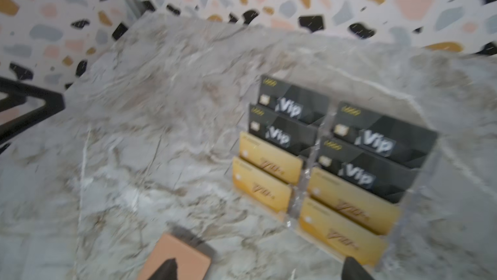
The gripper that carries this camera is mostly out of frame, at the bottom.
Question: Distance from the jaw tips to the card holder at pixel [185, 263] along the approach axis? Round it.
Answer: 0.11 m

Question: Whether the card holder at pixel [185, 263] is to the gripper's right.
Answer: No

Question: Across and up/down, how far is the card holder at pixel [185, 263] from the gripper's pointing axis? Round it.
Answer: Left by 0.09 m, then down by 0.15 m

